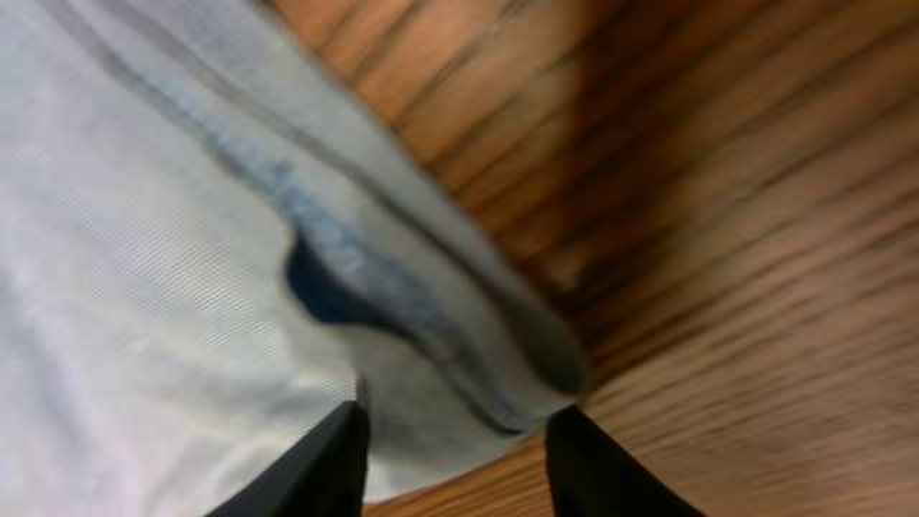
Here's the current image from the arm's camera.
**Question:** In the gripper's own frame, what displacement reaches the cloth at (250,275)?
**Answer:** 4.4 cm to the left / 2.6 cm up / 1.7 cm forward

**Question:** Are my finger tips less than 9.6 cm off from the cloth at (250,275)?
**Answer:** yep

